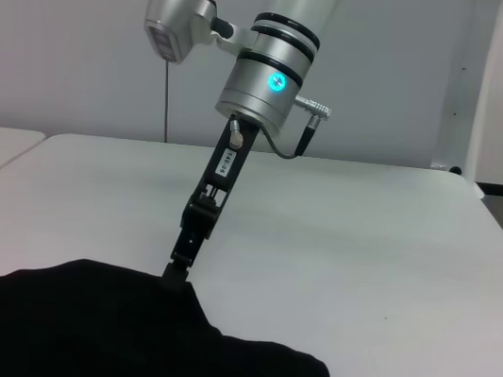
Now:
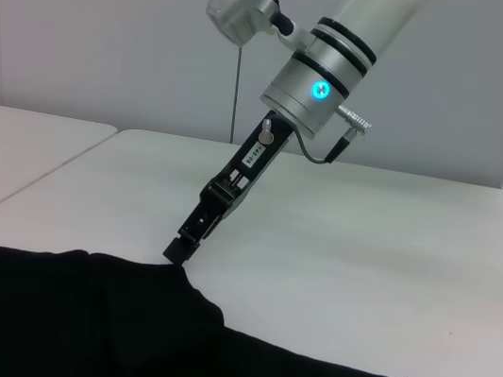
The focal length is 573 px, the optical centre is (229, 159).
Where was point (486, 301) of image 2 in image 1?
[423, 284]
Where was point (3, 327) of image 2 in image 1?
out of view
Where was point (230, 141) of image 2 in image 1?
[165, 140]
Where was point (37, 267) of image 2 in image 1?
out of view
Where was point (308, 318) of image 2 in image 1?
[249, 319]
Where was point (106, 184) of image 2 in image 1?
[34, 195]
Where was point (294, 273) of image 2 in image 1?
[234, 273]
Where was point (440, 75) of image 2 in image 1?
[368, 61]
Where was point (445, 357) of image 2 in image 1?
[386, 345]
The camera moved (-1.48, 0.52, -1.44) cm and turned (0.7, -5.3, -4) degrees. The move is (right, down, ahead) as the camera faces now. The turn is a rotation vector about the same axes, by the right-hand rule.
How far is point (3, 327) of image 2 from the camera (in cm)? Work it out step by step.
Match in image 1: out of view, so can't triangulate
Depth by eye ≈ 38.6 cm
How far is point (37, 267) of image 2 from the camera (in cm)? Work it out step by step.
Match in image 1: out of view, so can't triangulate
Depth by eye ≈ 45.3 cm
